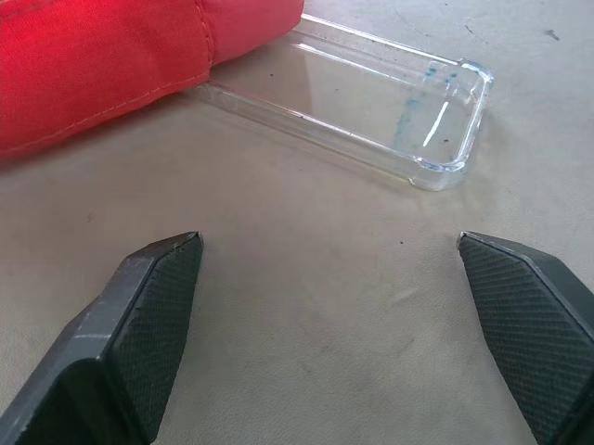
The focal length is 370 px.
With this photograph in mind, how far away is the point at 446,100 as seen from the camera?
134 mm

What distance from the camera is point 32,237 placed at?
99 mm

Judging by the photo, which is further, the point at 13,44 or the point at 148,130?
the point at 148,130

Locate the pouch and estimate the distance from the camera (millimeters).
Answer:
[103, 65], 94 millimeters

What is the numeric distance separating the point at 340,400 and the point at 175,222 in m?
0.062

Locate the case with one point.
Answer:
[370, 103]

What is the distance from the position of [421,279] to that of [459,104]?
2.87 inches

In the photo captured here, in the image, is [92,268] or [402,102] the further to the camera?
[402,102]

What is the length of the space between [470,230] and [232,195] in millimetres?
72

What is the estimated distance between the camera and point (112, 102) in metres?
0.104

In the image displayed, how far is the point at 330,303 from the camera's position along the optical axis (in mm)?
95

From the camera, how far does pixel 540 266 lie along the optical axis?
0.071 m

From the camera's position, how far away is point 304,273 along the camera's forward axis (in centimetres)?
9.9

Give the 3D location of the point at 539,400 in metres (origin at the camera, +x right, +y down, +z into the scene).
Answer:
(0.045, 0.033, 0.067)

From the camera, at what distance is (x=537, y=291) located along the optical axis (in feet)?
0.225

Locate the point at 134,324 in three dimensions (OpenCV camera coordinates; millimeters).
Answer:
(-28, 17, 61)

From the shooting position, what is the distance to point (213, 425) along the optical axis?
0.260 feet
